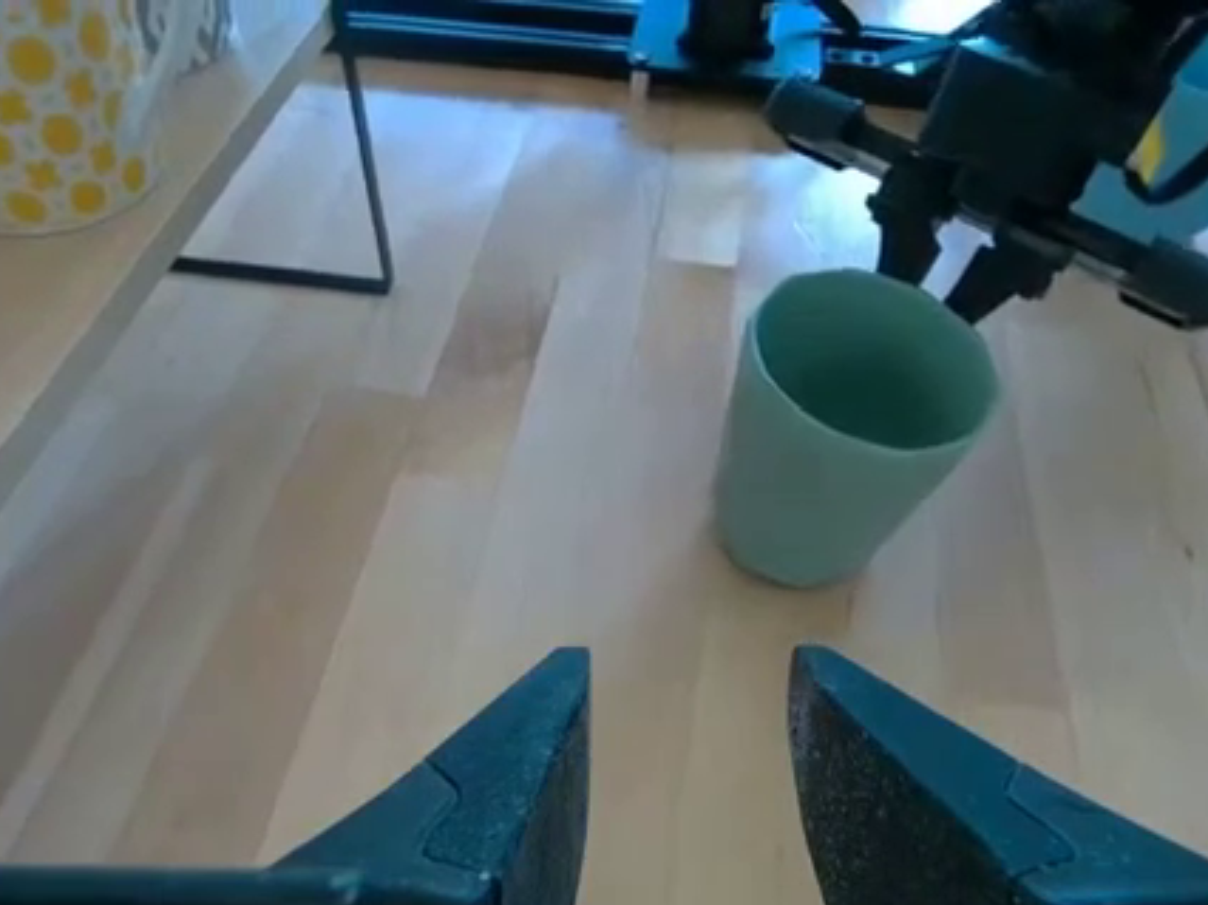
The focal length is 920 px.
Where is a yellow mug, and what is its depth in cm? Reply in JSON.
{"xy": [9, 86], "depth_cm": 23.5}
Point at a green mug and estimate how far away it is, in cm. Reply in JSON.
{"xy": [866, 387], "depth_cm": 37.2}
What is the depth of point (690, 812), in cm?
32.2
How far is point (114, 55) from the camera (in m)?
0.252
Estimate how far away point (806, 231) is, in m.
0.531
